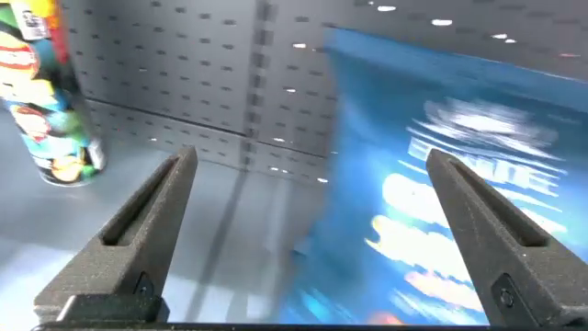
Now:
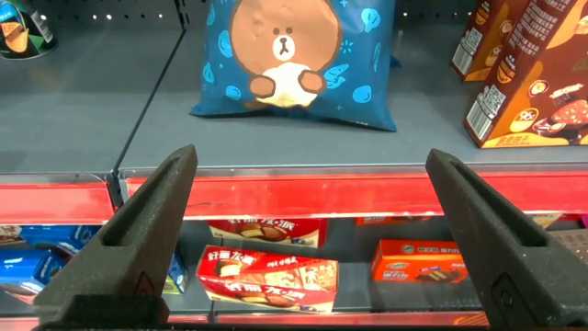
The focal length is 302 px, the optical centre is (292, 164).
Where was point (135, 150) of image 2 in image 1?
out of view
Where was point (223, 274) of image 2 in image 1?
out of view
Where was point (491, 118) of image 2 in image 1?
out of view
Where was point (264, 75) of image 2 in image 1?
out of view
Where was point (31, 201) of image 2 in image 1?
out of view
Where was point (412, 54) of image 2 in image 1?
hidden
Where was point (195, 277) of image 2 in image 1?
out of view
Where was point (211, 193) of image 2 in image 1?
out of view
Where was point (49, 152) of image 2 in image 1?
out of view
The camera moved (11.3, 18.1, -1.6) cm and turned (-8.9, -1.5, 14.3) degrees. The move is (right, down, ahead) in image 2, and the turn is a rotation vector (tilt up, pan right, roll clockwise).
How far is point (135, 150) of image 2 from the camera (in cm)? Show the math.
In image 1: out of view, so can't triangulate
Depth by eye ≈ 27.8 cm
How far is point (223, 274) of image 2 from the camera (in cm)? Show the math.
In image 1: out of view, so can't triangulate
Depth by eye ≈ 51.5 cm
